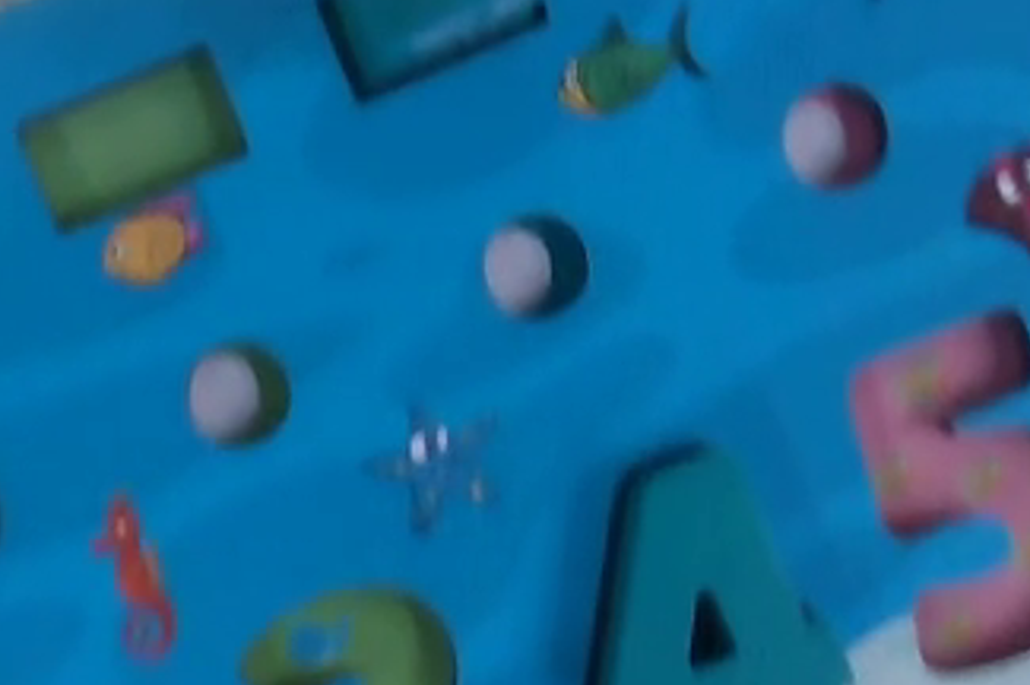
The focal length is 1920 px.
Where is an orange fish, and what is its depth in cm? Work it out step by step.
Location: (156, 239)
Opposite edges: (112, 278), (192, 205)
Apparent span = √((192 − 112)² + (278 − 205)²) = 108 px
Physical span ≈ 1.3 cm
Depth = focal length × physical span / apparent span = 1920 × 1.3 / 108 = 23.1 cm
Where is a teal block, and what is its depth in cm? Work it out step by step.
Location: (714, 645)
Opposite edges: (607, 583), (813, 614)
Apparent span = √((813 − 607)² + (614 − 583)²) = 208 px
Physical span ≈ 2.5 cm
Depth = focal length × physical span / apparent span = 1920 × 2.5 / 208 = 23.1 cm
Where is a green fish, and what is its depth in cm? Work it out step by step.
Location: (622, 71)
Opposite edges: (563, 85), (687, 36)
Apparent span = √((687 − 563)² + (85 − 36)²) = 133 px
Physical span ≈ 1.6 cm
Depth = focal length × physical span / apparent span = 1920 × 1.6 / 133 = 23.1 cm
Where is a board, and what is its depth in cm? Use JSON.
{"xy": [64, 515], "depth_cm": 23.4}
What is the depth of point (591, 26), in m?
0.232
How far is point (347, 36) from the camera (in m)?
0.232
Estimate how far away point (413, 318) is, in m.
0.234
